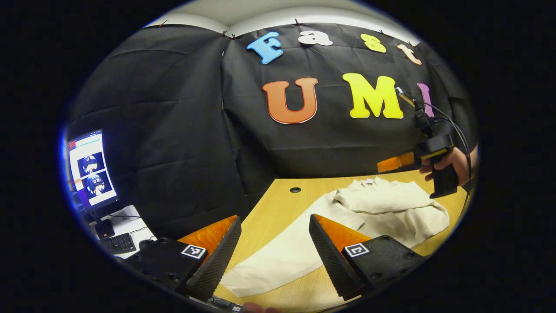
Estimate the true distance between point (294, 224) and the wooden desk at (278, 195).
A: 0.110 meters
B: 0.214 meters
B
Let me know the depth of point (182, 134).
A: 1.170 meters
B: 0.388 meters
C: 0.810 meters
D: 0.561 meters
D
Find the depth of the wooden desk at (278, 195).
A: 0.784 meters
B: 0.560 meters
B
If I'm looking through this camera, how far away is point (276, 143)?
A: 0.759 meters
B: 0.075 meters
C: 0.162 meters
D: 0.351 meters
A
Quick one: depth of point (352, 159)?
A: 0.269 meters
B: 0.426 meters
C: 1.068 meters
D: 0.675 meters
D
